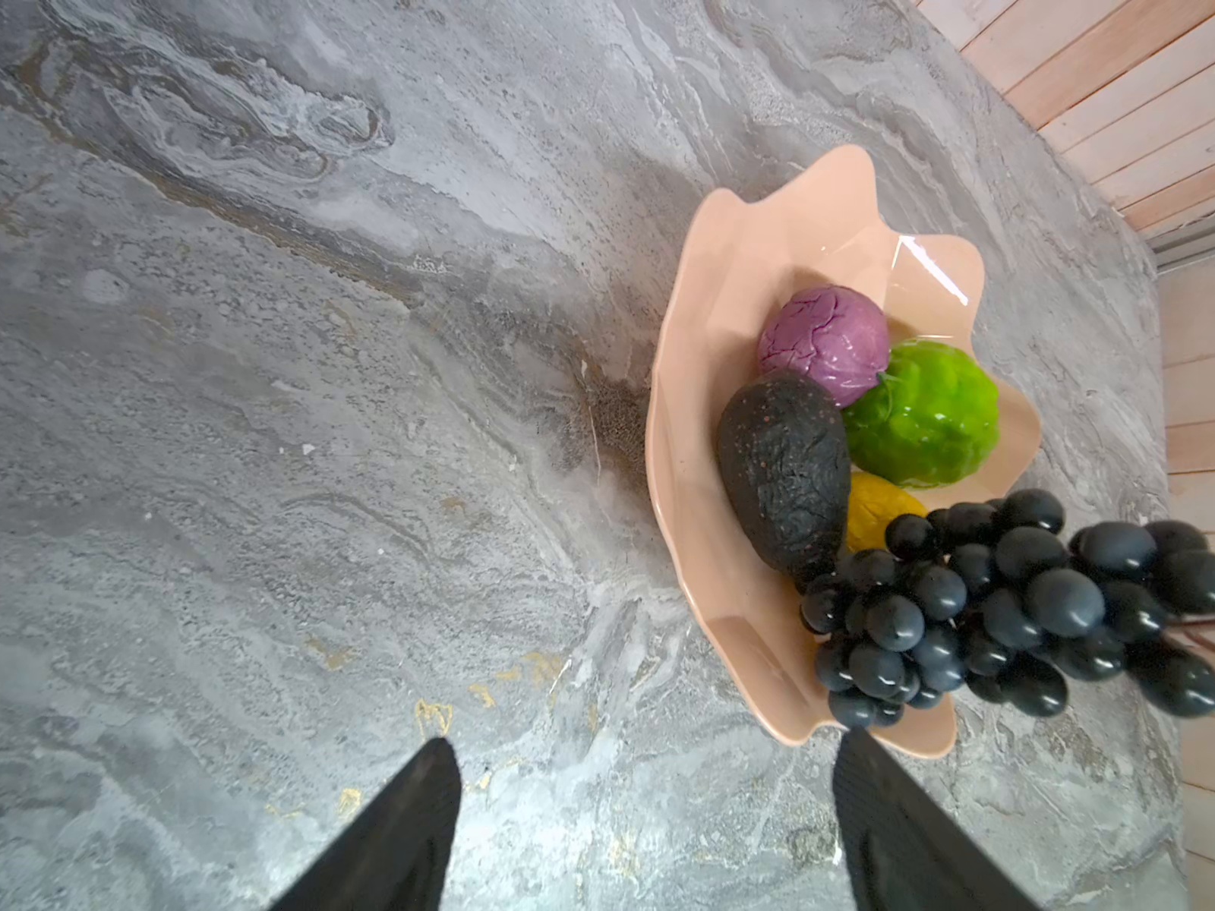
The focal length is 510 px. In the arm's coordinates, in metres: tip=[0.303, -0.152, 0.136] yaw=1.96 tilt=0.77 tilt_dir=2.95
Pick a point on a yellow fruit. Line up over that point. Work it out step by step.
Yellow fruit: at (881, 501)
Spot straight below the gripper: (489, 655)
Gap right in the picture ≈ 0.168 m
Gap up in the picture ≈ 0.059 m
Picture right, in the arm's axes = (cos(yaw), sin(yaw)) = (cos(1.96), sin(1.96)) = (-0.379, 0.925)
Picture up, in the arm's axes = (-sin(yaw), cos(yaw)) = (-0.925, -0.379)
Move = gap right × picture right + gap up × picture up = 0.168 × (-0.379, 0.925) + 0.059 × (-0.925, -0.379) = (-0.118, 0.133) m
New position = tip + move = (0.303, -0.152) + (-0.118, 0.133) = (0.185, -0.019) m
Distance to move = √((-0.118)² + 0.133²) = 0.178 m
Lined up before moving (within 0.02 m)? 0.178 ≥ 0.02, so no
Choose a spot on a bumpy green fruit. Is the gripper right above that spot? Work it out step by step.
Bumpy green fruit: at (921, 425)
Spot straight below the gripper: (489, 655)
Gap right in the picture ≈ 0.179 m
Gap up in the picture ≈ 0.091 m
Picture right, in the arm's axes = (cos(yaw), sin(yaw)) = (cos(1.96), sin(1.96)) = (-0.379, 0.925)
Picture up, in the arm's axes = (-sin(yaw), cos(yaw)) = (-0.925, -0.379)
Move = gap right × picture right + gap up × picture up = 0.179 × (-0.379, 0.925) + 0.091 × (-0.925, -0.379) = (-0.152, 0.131) m
New position = tip + move = (0.303, -0.152) + (-0.152, 0.131) = (0.151, -0.021) m
Distance to move = √((-0.152)² + 0.131²) = 0.201 m
Lined up (within 0.02 m)? 0.201 ≥ 0.02, so no
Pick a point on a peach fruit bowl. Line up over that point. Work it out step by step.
Peach fruit bowl: at (805, 238)
Spot straight below the gripper: (489, 655)
Gap right in the picture ≈ 0.132 m
Gap up in the picture ≈ 0.178 m
Picture right, in the arm's axes = (cos(yaw), sin(yaw)) = (cos(1.96), sin(1.96)) = (-0.379, 0.925)
Picture up, in the arm's axes = (-sin(yaw), cos(yaw)) = (-0.925, -0.379)
Move = gap right × picture right + gap up × picture up = 0.132 × (-0.379, 0.925) + 0.178 × (-0.925, -0.379) = (-0.215, 0.055) m
New position = tip + move = (0.303, -0.152) + (-0.215, 0.055) = (0.088, -0.097) m
Distance to move = √((-0.215)² + 0.055²) = 0.222 m
Lined up before moving (within 0.02 m)? 0.222 ≥ 0.02, so no
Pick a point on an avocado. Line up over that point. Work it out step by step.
Avocado: at (779, 434)
Spot straight below the gripper: (489, 655)
Gap right in the picture ≈ 0.099 m
Gap up in the picture ≈ 0.080 m
Picture right, in the arm's axes = (cos(yaw), sin(yaw)) = (cos(1.96), sin(1.96)) = (-0.379, 0.925)
Picture up, in the arm's axes = (-sin(yaw), cos(yaw)) = (-0.925, -0.379)
Move = gap right × picture right + gap up × picture up = 0.099 × (-0.379, 0.925) + 0.080 × (-0.925, -0.379) = (-0.112, 0.061) m
New position = tip + move = (0.303, -0.152) + (-0.112, 0.061) = (0.191, -0.091) m
Distance to move = √((-0.112)² + 0.061²) = 0.128 m
Lined up before moving (within 0.02 m)? 0.128 ≥ 0.02, so no
